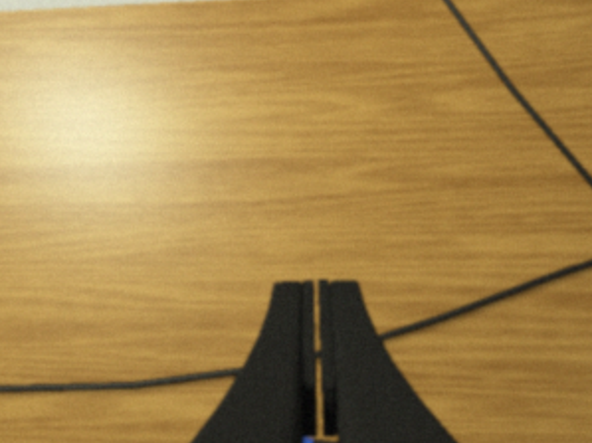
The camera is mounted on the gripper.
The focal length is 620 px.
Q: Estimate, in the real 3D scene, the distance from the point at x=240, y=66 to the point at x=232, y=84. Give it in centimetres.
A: 1.1 cm
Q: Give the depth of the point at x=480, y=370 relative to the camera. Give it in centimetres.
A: 29.3 cm
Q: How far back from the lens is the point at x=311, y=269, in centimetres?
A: 30.9 cm
